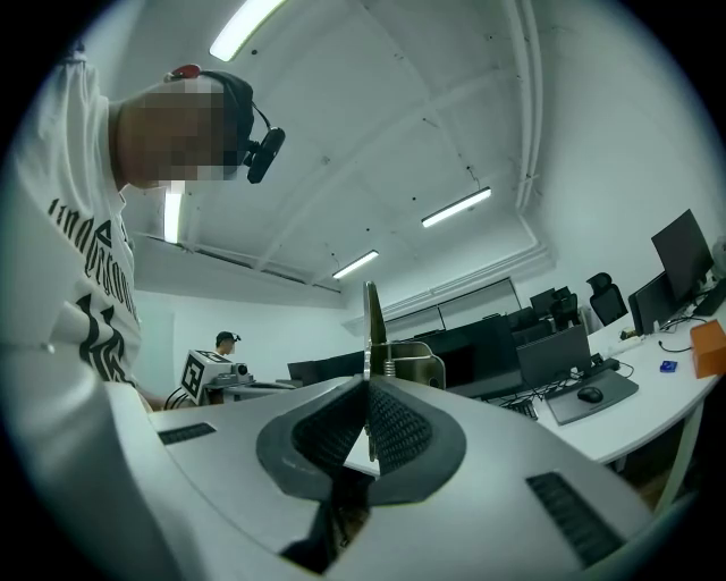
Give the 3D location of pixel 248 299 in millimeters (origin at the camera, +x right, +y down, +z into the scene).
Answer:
(-2429, 194, 3190)

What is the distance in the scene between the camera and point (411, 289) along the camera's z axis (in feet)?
13.577

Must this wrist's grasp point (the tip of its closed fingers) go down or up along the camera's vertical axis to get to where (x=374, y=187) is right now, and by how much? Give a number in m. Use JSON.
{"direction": "up", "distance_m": 1.654}

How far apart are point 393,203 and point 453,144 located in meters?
1.357

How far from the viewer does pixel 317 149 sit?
1722 mm

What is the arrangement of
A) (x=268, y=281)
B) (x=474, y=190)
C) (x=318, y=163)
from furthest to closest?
(x=268, y=281), (x=474, y=190), (x=318, y=163)

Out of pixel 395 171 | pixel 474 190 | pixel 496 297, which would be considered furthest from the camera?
pixel 496 297

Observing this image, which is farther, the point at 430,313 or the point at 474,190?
the point at 430,313

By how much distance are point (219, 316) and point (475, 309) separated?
207.27 inches

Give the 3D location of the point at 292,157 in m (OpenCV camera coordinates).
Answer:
(-0.915, -1.664, 1.740)

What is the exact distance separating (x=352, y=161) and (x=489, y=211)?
10.348 ft

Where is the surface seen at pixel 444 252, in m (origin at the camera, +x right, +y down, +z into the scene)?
(1.824, -0.861, 3.708)

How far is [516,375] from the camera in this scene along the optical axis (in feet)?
1.915

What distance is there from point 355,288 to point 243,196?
376.1 centimetres

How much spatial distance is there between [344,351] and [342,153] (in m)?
4.324

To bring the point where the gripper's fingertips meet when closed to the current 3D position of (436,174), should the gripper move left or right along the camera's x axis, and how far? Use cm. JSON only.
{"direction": "right", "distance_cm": 114.5}

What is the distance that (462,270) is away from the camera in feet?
11.381

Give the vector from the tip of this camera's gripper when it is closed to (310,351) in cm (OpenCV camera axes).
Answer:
(-126.2, 137.2, 363.9)

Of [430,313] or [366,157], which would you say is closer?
[366,157]

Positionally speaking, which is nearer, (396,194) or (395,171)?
(395,171)

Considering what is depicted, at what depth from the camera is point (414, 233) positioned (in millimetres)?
3637

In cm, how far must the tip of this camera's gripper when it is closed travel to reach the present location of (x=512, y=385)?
92.9

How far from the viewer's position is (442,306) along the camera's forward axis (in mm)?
3933

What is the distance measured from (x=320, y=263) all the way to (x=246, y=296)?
6.165ft

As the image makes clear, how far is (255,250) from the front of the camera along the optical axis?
3241 mm

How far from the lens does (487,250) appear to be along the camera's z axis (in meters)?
3.162

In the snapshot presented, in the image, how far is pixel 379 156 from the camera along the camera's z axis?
6.429ft
